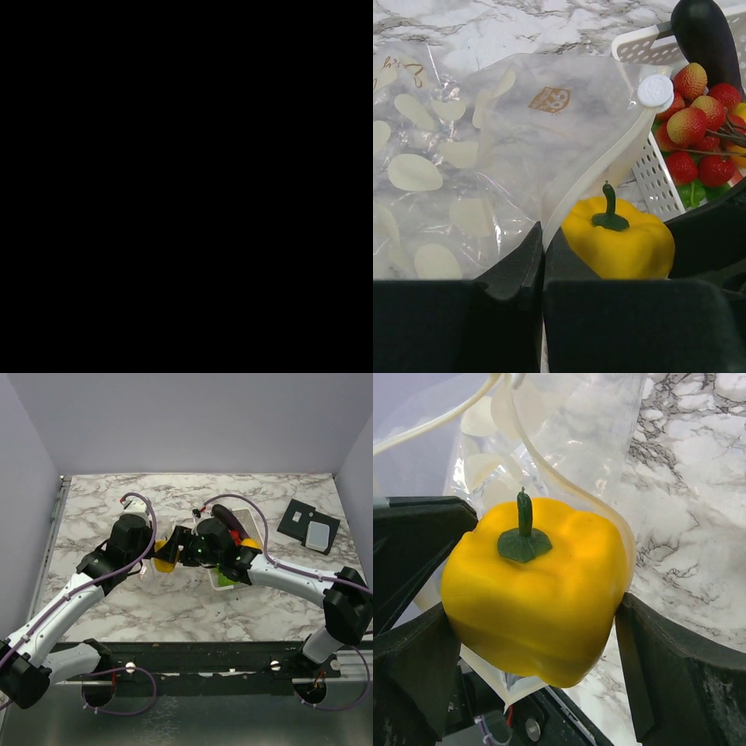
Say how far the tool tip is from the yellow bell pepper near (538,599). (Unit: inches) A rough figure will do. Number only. 2
